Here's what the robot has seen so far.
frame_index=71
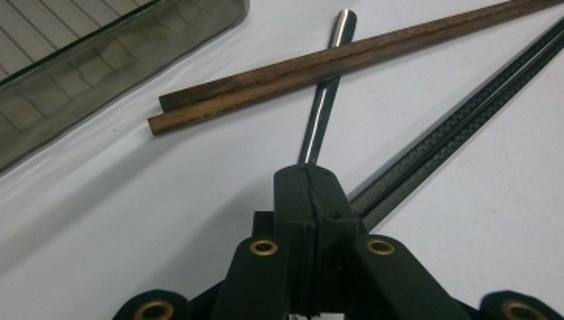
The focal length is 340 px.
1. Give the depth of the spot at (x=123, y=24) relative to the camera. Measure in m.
0.112m.
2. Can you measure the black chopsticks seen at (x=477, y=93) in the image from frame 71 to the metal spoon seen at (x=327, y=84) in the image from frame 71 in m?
0.070m.
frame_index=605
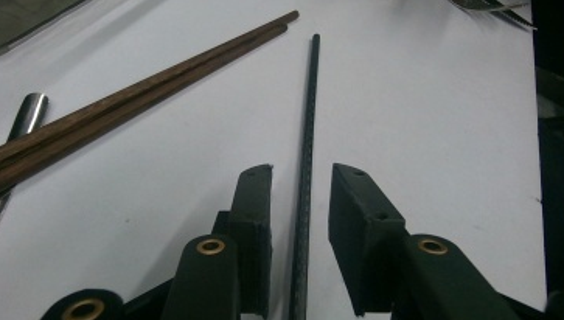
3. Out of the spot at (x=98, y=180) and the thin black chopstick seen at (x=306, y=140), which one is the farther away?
The thin black chopstick seen at (x=306, y=140).
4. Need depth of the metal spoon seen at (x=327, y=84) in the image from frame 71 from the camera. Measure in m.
0.151m.
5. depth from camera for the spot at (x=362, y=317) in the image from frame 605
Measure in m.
0.123m.
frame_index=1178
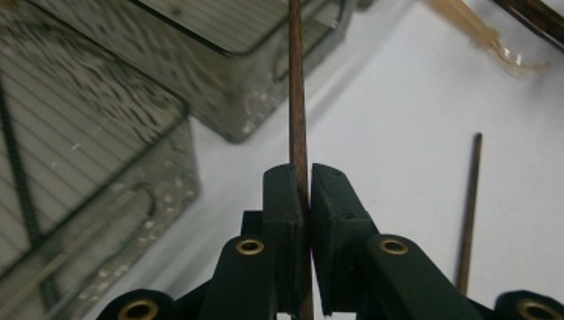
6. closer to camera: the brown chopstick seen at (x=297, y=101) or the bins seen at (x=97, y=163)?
The brown chopstick.
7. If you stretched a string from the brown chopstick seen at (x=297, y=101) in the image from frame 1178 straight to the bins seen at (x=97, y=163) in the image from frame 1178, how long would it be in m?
0.154m.
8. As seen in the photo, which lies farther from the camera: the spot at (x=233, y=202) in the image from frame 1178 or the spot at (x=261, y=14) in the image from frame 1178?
The spot at (x=261, y=14) in the image from frame 1178.
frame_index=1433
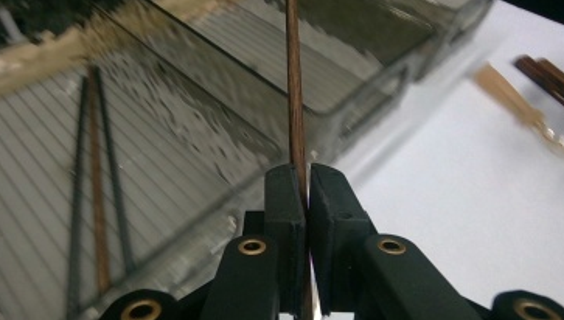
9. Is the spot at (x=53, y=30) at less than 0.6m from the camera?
Yes.
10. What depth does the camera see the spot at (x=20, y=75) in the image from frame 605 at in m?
0.151m.
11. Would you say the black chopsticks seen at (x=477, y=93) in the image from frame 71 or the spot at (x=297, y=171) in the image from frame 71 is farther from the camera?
The black chopsticks seen at (x=477, y=93) in the image from frame 71.
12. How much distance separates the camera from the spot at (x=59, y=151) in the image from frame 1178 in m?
0.208m.
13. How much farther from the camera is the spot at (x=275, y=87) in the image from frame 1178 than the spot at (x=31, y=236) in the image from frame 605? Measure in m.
0.107m.
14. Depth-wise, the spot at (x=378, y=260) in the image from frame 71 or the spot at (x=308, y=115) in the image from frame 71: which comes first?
The spot at (x=378, y=260) in the image from frame 71.
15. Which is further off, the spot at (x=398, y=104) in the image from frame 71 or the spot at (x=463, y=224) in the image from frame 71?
The spot at (x=398, y=104) in the image from frame 71.
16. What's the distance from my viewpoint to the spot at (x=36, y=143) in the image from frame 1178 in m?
0.209m.
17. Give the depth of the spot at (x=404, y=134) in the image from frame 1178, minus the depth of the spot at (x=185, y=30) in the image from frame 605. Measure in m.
0.058m.
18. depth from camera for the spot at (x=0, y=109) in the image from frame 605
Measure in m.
0.139m.
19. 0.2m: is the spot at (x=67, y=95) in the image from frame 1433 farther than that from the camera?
Yes.
